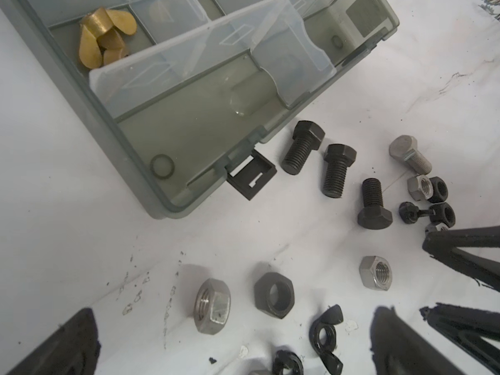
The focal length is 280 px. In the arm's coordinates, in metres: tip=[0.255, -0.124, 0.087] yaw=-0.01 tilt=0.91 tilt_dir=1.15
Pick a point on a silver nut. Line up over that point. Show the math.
Silver nut: pixel (213, 301)
Spot straight below the gripper: (170, 304)
Error right in the picture: about 0.017 m
Error up in the picture: about 0.002 m
Picture right, in the arm's axes = (cos(yaw), sin(yaw)) = (cos(-0.01), sin(-0.01)) = (1.000, -0.010)
Picture up, in the arm's axes = (-sin(yaw), cos(yaw)) = (0.010, 1.000)
Move = error right * picture right + error up * picture up = 0.017 * (1.000, -0.010) + 0.002 * (0.010, 1.000) = (0.017, 0.002) m
Goal = tip + move = (0.255, -0.124) + (0.017, 0.002) = (0.272, -0.122) m
Distance to move = sqrt(0.017^2 + 0.002^2) = 0.017 m
Lined up already (within 0.02 m)? 0.017 < 0.02, so yes
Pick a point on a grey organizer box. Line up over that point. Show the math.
Grey organizer box: pixel (257, 5)
Spot straight below the gripper: (170, 304)
Error right in the picture: about 0.026 m
Error up in the picture: about 0.161 m
Picture right, in the arm's axes = (cos(yaw), sin(yaw)) = (cos(-0.01), sin(-0.01)) = (1.000, -0.010)
Picture up, in the arm's axes = (-sin(yaw), cos(yaw)) = (0.010, 1.000)
Move = error right * picture right + error up * picture up = 0.026 * (1.000, -0.010) + 0.161 * (0.010, 1.000) = (0.028, 0.161) m
Goal = tip + move = (0.255, -0.124) + (0.028, 0.161) = (0.283, 0.037) m
Distance to move = sqrt(0.028^2 + 0.161^2) = 0.163 m
Lined up already (within 0.02 m)? 0.163 >= 0.02, so no
